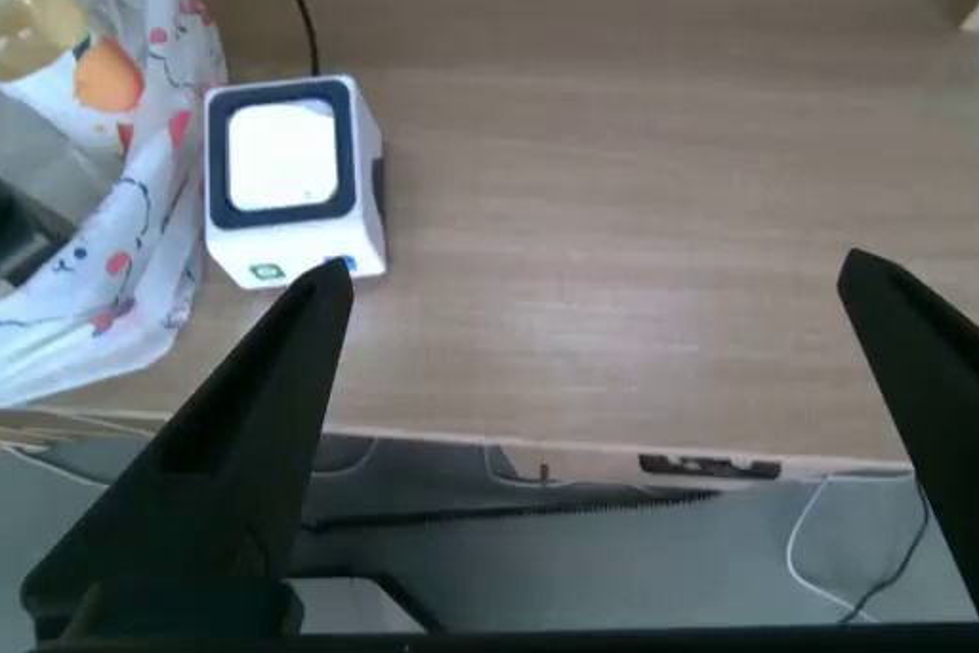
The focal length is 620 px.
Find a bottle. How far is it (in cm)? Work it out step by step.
Location: (14, 23)
Edges: (4, 90), (77, 4)
Size in pixels = √((77 - 4)² + (90 - 4)²) = 113 px
Actual size ≈ 5.8 cm
Depth = focal length × actual size / size in pixels = 620 × 5.8 / 113 = 31.8 cm
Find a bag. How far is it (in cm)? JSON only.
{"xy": [84, 325], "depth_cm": 32.9}
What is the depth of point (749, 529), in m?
1.000
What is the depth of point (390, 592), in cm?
95.6
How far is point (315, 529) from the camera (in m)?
0.987
